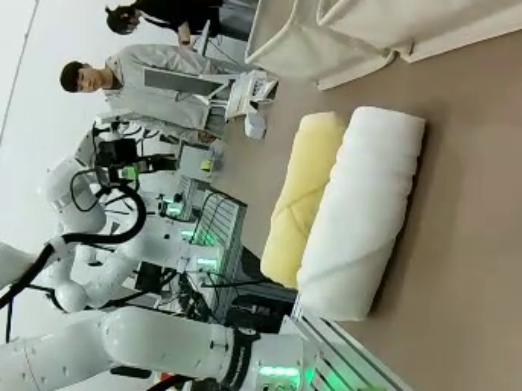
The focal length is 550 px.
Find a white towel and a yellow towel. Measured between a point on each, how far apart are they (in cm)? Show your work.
White towel: at (358, 224), depth ≈ 51.1 cm
Yellow towel: at (317, 143), depth ≈ 66.6 cm
Difference in the image plane ≈ 11.2 cm
Depth difference = 66.6 − 51.1 = 15.5 cm
Total distance = √(difference in the image plane² + depth difference²) = √(11.2² + 15.5²) = 19.1 cm
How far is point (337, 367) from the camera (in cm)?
92.1
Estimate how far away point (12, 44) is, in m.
4.829
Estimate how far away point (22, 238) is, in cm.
508.8
